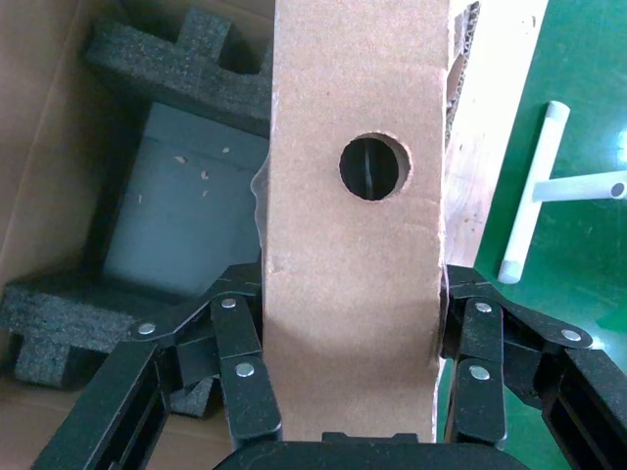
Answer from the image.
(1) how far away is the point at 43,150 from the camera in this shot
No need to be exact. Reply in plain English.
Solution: Depth: 37 centimeters.
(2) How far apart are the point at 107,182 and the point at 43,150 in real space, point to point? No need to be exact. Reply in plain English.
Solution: Straight line: 11 centimeters.
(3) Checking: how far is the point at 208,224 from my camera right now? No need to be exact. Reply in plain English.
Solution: About 48 centimeters.
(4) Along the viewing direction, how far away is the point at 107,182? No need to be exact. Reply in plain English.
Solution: Roughly 48 centimeters from the viewpoint.
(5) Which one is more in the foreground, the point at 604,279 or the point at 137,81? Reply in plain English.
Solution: The point at 137,81, I think.
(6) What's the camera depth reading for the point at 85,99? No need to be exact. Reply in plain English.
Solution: Looks like 41 centimeters.
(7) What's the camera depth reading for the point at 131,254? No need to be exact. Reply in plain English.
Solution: I'd say 47 centimeters.
